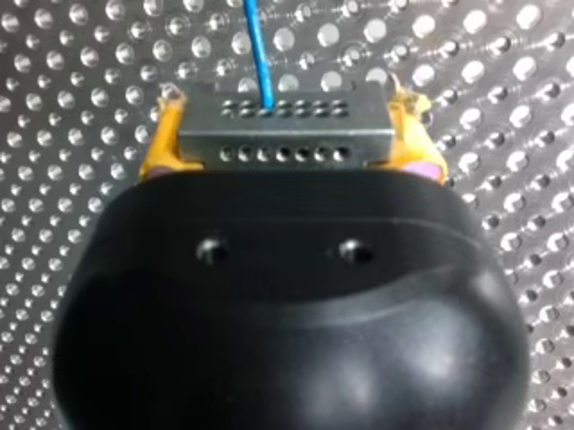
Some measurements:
How far does the grey connector at (286,137) lie from the point of view of this shot?
0.121 m.
I'd like the distance from the camera to the point at (533,68).
0.228 m.
Which has the larger distance to the camera, the point at (208,185) or the point at (119,113)?
The point at (119,113).
Is the point at (488,103) nearer to the camera than the point at (24,126), or the other way round?
The point at (488,103).
Please report the distance between the lens and the point at (535,128).
0.238 m.
